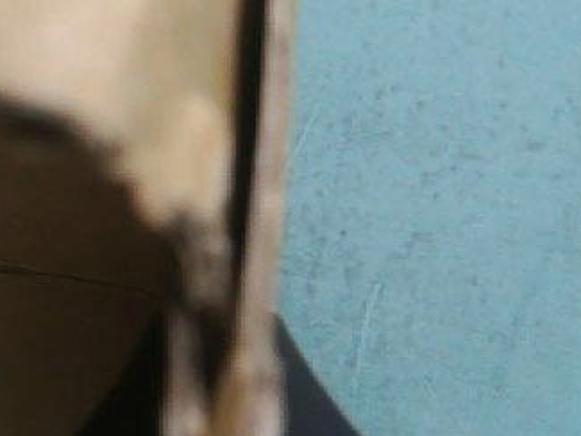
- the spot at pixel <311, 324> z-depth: 0.269 metres
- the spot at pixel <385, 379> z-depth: 0.268 metres
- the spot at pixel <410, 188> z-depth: 0.282 metres
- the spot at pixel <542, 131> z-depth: 0.291 metres
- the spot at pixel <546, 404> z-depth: 0.272 metres
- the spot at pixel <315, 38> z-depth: 0.290 metres
